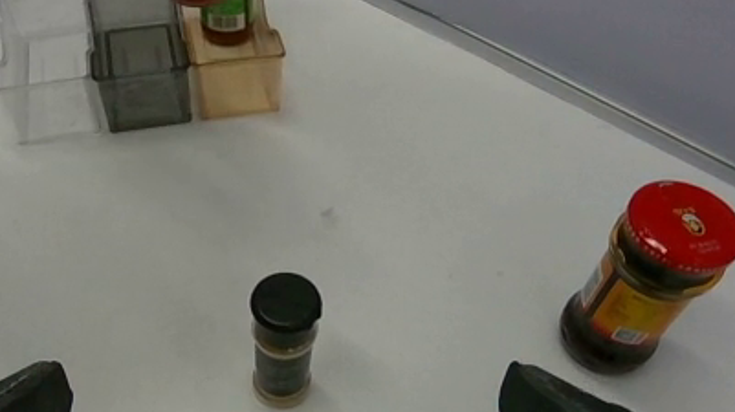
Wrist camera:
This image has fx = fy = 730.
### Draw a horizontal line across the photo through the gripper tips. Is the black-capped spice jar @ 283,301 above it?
yes

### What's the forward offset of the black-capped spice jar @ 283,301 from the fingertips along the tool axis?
roughly 6.9 in

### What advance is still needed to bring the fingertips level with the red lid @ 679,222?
roughly 8.3 in

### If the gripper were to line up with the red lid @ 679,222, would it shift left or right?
right

